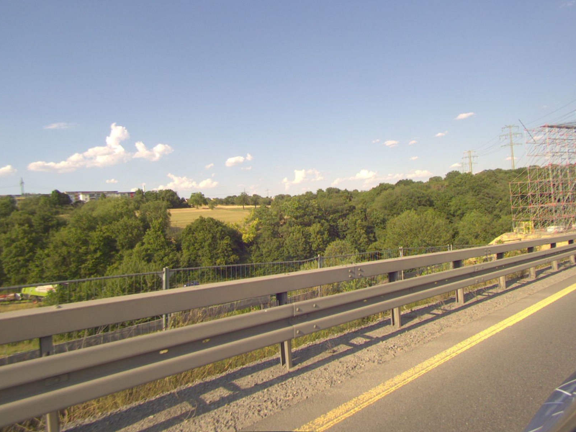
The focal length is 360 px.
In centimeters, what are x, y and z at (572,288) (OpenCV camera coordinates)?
(567, 138, 728)

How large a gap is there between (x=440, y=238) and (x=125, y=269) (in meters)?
46.9

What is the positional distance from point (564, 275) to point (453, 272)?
3162mm

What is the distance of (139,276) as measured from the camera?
143ft

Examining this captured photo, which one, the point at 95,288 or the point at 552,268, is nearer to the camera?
the point at 552,268

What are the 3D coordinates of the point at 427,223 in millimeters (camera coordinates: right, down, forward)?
(23190, 1111, 60155)

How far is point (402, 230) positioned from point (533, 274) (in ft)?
177

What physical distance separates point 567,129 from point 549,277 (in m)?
64.0

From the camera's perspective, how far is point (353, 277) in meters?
53.6

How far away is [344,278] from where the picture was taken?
54.3 metres

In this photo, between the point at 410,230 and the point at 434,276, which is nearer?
the point at 434,276

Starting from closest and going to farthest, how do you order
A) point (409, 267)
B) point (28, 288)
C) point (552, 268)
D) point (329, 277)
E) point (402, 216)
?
point (552, 268), point (329, 277), point (409, 267), point (402, 216), point (28, 288)

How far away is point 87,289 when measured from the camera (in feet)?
146

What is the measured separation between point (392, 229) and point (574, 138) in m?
32.0

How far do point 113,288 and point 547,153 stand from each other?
226 feet

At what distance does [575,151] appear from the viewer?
2331 inches

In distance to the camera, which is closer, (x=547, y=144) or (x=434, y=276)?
(x=434, y=276)

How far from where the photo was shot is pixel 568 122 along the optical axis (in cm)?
5736

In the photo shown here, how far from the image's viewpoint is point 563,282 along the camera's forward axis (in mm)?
7863

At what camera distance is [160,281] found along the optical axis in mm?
45109

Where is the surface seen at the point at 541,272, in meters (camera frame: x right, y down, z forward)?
(6.51, 1.39, 9.35)

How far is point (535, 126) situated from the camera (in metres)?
57.3

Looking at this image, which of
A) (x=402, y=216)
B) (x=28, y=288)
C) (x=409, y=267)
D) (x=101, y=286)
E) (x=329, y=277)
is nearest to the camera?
(x=101, y=286)
